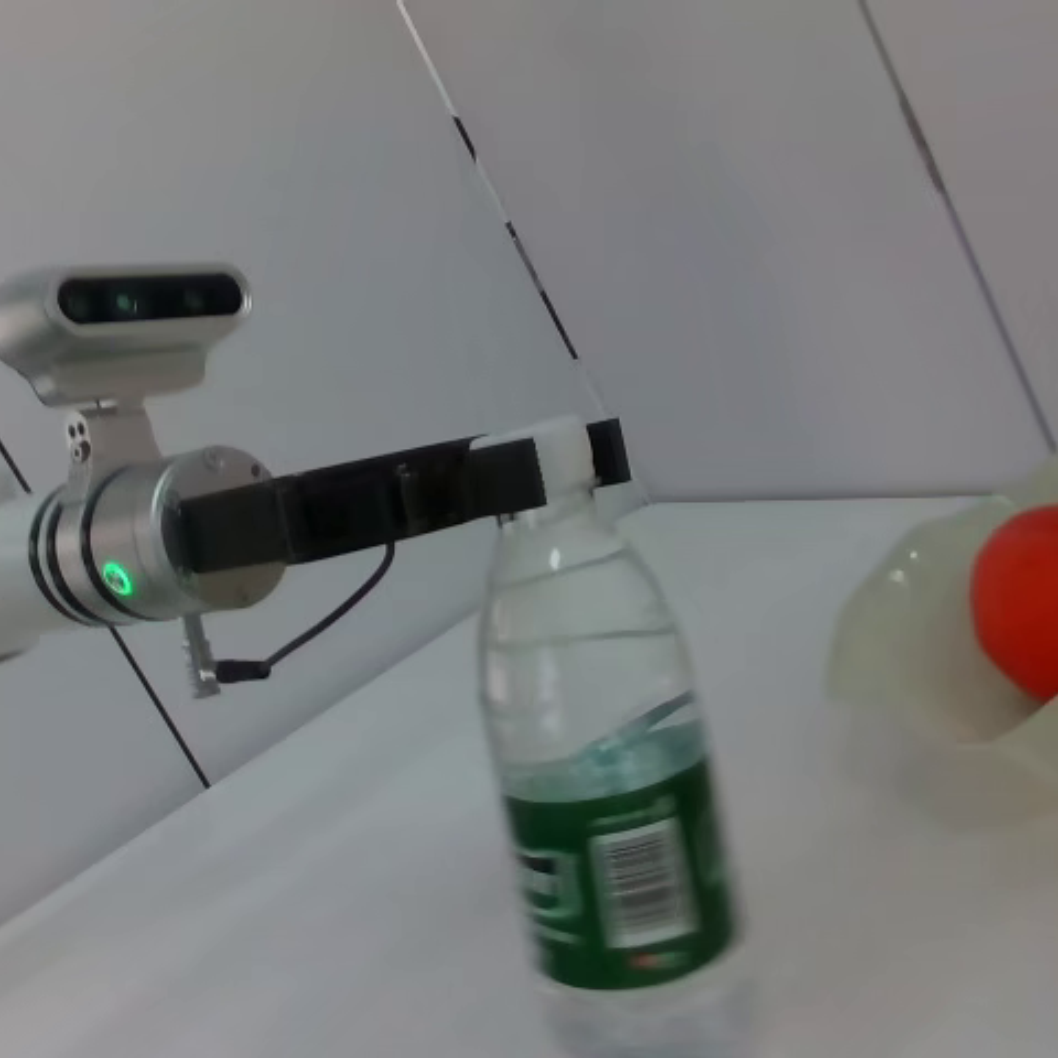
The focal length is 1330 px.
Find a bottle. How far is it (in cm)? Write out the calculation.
Position in the image: (596, 726)
Endpoints: (499, 769), (704, 726)
Size in the image = sqrt((704 - 499)^2 + (769 - 726)^2) = 209 px
Physical size ≈ 6.1 cm
Distance = focal length * physical size / size in the image = 1330 * 6.1 / 209 = 38.8 cm
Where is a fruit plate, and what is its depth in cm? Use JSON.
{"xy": [909, 655], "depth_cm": 51.2}
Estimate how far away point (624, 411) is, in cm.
100.0
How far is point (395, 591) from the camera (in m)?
0.99
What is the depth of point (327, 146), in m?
0.95
